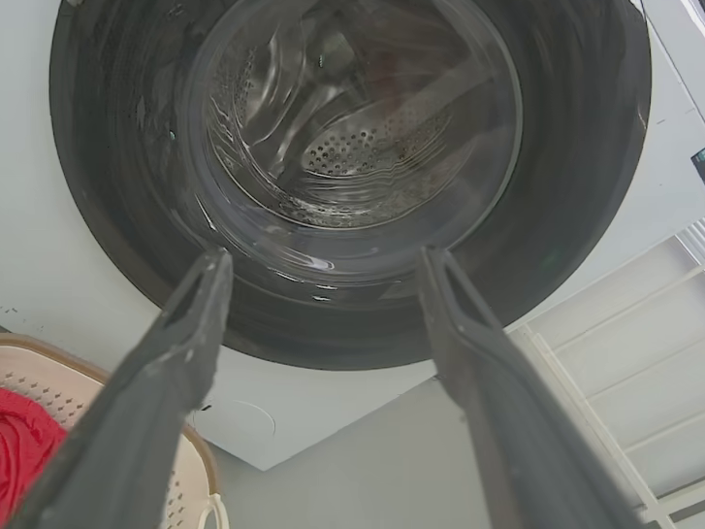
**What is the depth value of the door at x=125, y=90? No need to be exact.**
15 in

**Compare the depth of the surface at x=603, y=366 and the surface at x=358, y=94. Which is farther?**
the surface at x=603, y=366

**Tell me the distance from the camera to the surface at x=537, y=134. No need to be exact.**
17 in

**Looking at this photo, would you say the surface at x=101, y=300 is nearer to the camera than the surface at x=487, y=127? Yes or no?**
no

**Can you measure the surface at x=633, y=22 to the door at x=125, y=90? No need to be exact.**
16 in

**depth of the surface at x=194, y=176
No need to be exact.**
18 in

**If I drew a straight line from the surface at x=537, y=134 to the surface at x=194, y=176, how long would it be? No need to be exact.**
13 in

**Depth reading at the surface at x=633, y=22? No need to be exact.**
14 in

